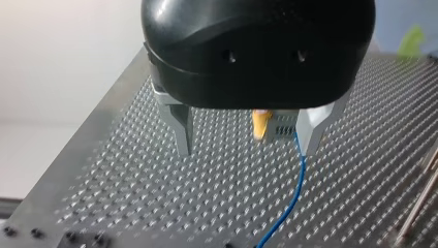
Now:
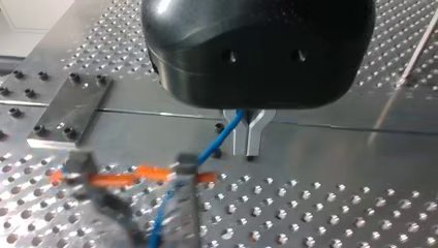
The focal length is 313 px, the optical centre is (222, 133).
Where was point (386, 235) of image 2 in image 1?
out of view
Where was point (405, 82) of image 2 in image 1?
[403, 240]
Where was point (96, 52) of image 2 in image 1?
[93, 201]
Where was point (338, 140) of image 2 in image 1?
out of view
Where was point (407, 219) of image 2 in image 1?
out of view
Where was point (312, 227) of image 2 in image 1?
out of view
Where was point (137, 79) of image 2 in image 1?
[136, 236]
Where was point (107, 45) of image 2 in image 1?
[105, 193]
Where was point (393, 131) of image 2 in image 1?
out of view
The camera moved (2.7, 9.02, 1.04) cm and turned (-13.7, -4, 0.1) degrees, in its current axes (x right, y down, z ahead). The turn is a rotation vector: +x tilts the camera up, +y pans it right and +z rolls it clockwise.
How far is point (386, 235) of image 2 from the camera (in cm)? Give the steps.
Match in image 1: out of view, so can't triangulate
Depth by eye ≈ 23.7 cm
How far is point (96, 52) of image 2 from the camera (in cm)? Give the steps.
Match in image 1: (93, 201)
Lens distortion: small
Corrected for the turn = (93, 201) rotated by (13.7, 4, -0.1) degrees = (121, 125)
Disparity in y = 125 - 52 = 73 px
Pixels from centre = 125 - 133 = -8 px
Depth = (focal length · move down - pixels from centre · move ahead) / disparity = (313 · 9.02 - (-8) · 1.04) / 73 = (2823.26 - (-8.32)) / 73 = 2831.58 / 73 = 38.8 cm
